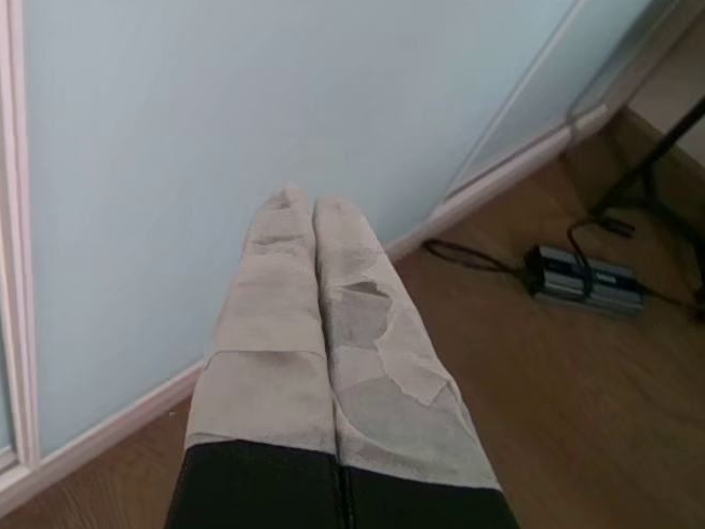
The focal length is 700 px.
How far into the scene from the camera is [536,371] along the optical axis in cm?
140.5

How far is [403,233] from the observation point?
4.317ft

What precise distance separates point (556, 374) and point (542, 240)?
34.6 centimetres

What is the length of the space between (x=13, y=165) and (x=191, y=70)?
146 mm

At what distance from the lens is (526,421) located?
4.341 ft

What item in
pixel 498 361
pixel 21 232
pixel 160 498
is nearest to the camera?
pixel 21 232

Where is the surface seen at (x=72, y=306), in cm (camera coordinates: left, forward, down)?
(24.6, 58.8, 3.7)

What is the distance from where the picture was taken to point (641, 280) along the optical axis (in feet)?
5.517

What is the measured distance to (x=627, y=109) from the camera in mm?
2035

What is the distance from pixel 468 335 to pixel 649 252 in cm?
60.2

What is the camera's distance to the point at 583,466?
1310 mm

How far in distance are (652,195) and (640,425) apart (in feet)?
2.106

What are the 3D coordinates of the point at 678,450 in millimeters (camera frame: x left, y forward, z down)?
(-598, 1413, 347)

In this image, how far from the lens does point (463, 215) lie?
1.565m

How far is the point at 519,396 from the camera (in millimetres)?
1354

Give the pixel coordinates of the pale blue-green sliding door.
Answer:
[217,21]

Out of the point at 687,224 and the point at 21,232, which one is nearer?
the point at 21,232
